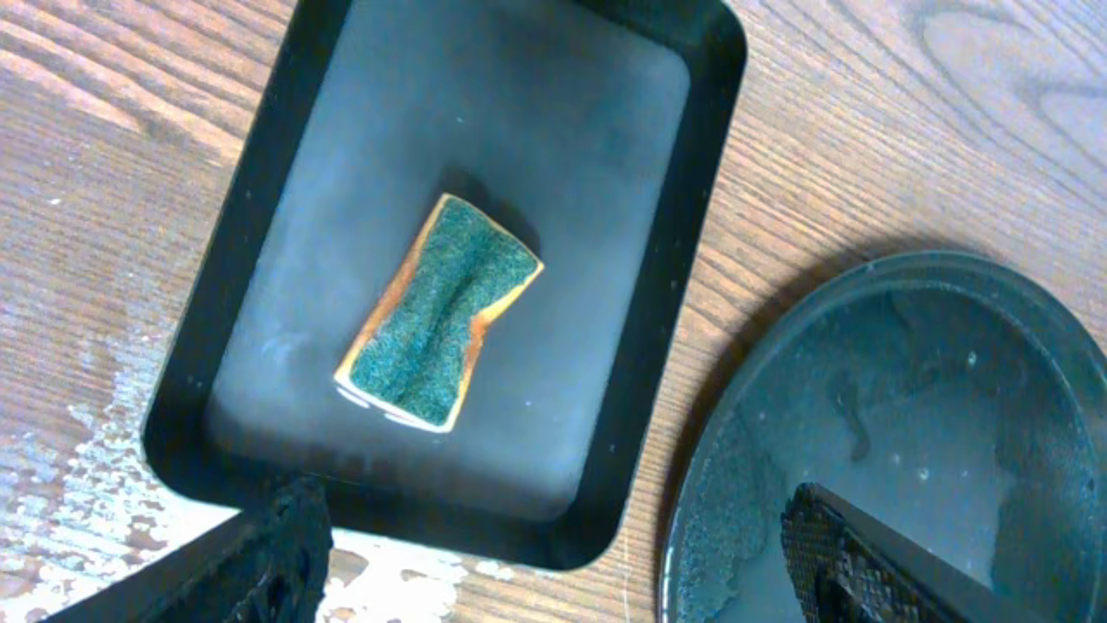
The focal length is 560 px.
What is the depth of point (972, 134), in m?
0.36
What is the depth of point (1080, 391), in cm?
37.5
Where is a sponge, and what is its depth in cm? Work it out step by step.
Position in the image: (471, 267)
Endpoints: (386, 413), (498, 226)
Apparent size = √((498 - 386)² + (413 - 226)²) = 218 px
Real size ≈ 9.1 cm
Depth = focal length × real size / apparent size = 560 × 9.1 / 218 = 23.4 cm
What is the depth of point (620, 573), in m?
0.29
